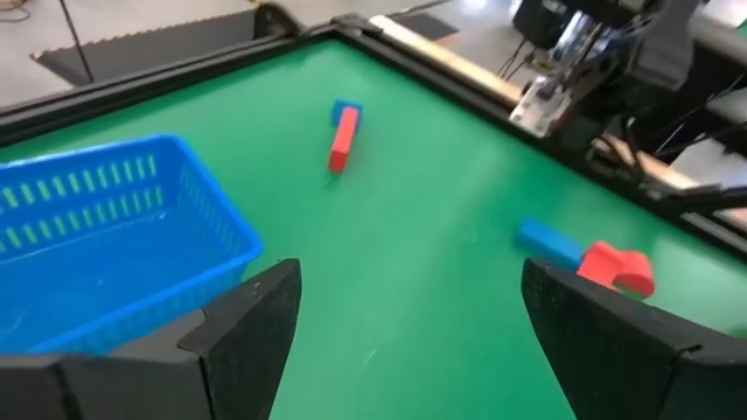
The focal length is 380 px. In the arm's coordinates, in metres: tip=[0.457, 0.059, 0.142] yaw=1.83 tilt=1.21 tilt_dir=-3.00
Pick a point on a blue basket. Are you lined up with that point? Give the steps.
Blue basket: at (105, 233)
Spot straight below the gripper: below the image
Offset right in the image ≈ -0.151 m
Offset up in the image ≈ 0.100 m
Image right, in the arm's axes = (cos(yaw), sin(yaw)) = (cos(1.83), sin(1.83)) = (-0.256, 0.967)
Image up, in the arm's axes = (-sin(yaw), cos(yaw)) = (-0.967, -0.256)
Move = offset right × image right + offset up × image up = -0.151 × (-0.256, 0.967) + 0.100 × (-0.967, -0.256) = (-0.058, -0.172) m
Goal = tip + move = (0.457, 0.059) + (-0.058, -0.172) = (0.399, -0.113) m
Length of the move = √((-0.058)² + (-0.172)²) = 0.182 m
Lined up (within 0.02 m)? 0.182 ≥ 0.02, so no
